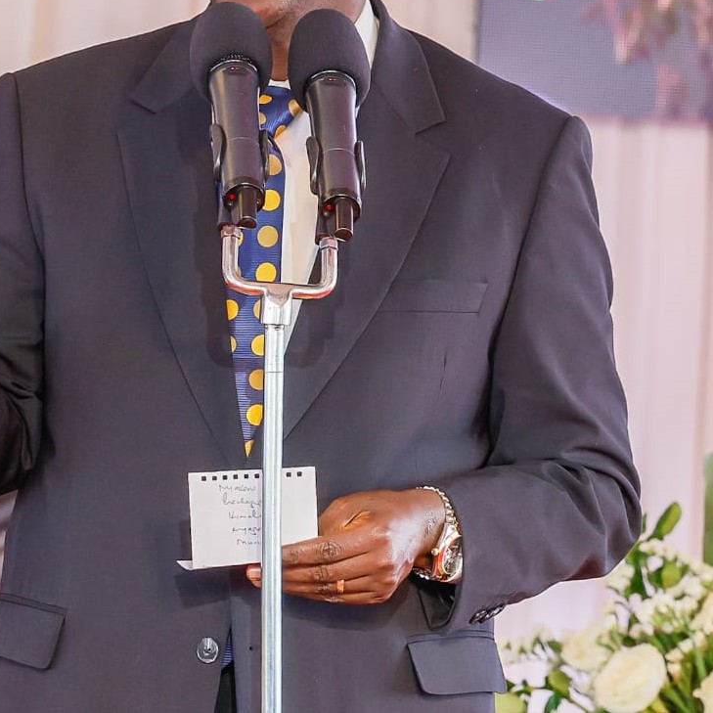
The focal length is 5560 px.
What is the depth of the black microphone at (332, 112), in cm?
428.4
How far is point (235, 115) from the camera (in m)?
4.268
